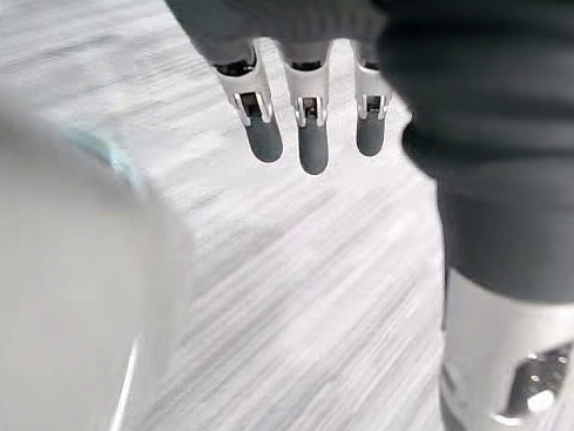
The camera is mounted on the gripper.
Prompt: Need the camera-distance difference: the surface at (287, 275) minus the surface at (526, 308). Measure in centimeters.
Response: 59.5 cm

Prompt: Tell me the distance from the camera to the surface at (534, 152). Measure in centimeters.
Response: 6.3 cm

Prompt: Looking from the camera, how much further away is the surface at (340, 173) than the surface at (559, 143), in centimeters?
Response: 68.3 cm

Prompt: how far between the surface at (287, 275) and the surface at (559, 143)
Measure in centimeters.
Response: 63.0 cm

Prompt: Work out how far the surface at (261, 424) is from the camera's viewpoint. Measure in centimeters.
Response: 61.8 cm

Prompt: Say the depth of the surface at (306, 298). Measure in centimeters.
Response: 68.1 cm

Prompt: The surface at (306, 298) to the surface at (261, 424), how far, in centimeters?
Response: 22.2 cm

